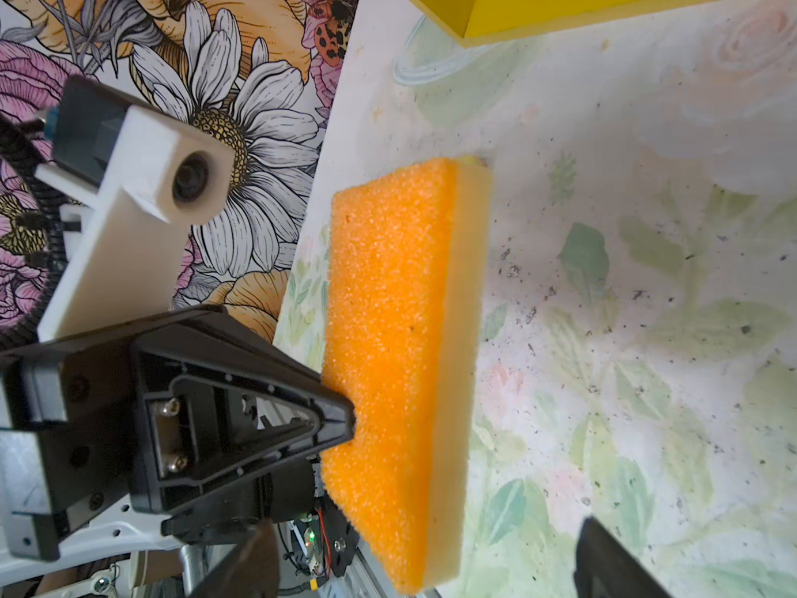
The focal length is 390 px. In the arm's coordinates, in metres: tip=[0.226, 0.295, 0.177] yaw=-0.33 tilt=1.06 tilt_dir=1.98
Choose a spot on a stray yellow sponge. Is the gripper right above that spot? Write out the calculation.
Stray yellow sponge: pixel (408, 231)
Going straight down, the gripper lands at: (668, 476)
Offset right in the picture ≈ -0.009 m
Offset up in the picture ≈ 0.081 m
Picture right, in the arm's axes = (cos(yaw), sin(yaw)) = (cos(-0.33), sin(-0.33)) = (0.946, -0.324)
Picture up, in the arm's axes = (-sin(yaw), cos(yaw)) = (0.324, 0.946)
Move = offset right × picture right + offset up × picture up = -0.009 × (0.946, -0.324) + 0.081 × (0.324, 0.946) = (0.018, 0.080) m
New position = tip + move = (0.226, 0.295) + (0.018, 0.080) = (0.244, 0.375) m
Distance to move = √(0.018² + 0.080²) = 0.082 m
Lined up (within 0.02 m)? 0.082 ≥ 0.02, so no
